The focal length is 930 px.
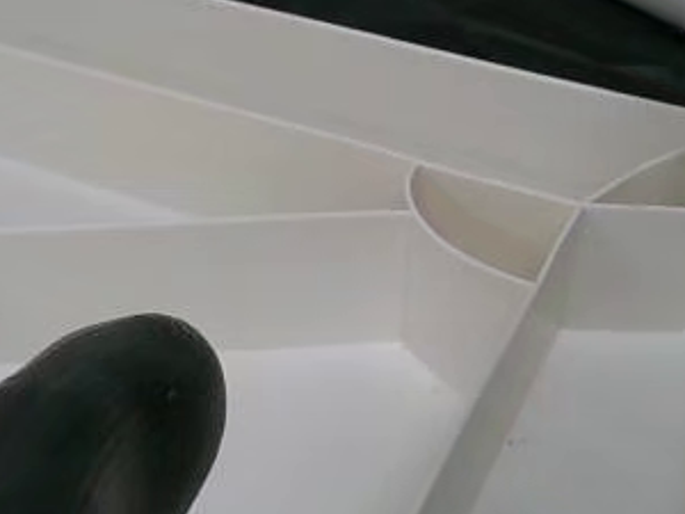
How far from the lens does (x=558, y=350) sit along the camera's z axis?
19.2 centimetres

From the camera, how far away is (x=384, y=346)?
0.654ft

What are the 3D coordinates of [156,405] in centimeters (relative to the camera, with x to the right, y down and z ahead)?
(-1.7, 1.3, 8.5)

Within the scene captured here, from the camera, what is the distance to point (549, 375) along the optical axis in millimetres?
186

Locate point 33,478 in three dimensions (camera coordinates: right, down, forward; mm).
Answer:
(-22, 16, 67)

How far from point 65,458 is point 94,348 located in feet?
0.052

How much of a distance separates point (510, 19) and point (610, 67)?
0.185 feet

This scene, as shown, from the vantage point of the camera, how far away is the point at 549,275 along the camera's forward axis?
0.183m

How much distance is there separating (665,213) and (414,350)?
0.059 metres

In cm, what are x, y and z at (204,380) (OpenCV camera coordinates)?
(-1.4, 1.3, 9.5)

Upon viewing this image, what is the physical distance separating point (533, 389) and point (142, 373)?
11.3 cm

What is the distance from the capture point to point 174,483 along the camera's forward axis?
9.0 cm

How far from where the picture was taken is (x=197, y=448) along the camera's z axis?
0.094m

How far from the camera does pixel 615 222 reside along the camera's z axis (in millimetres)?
190

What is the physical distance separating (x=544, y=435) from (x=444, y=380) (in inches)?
1.02

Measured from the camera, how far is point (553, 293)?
18.6 centimetres

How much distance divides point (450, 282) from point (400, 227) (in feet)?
0.050

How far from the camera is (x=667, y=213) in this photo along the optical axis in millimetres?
187
